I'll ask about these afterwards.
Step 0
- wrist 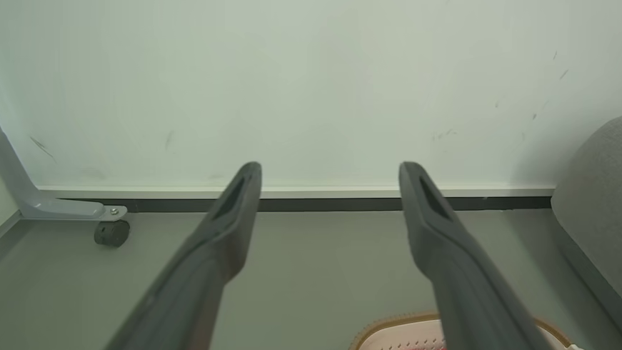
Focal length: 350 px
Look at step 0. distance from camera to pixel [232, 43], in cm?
59.8
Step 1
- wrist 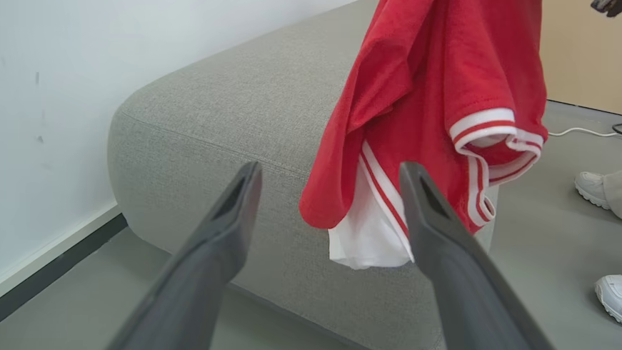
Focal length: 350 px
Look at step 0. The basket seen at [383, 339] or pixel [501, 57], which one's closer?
basket seen at [383, 339]
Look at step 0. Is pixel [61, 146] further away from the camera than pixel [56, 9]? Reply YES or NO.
YES
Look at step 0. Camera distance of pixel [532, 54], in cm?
61.1
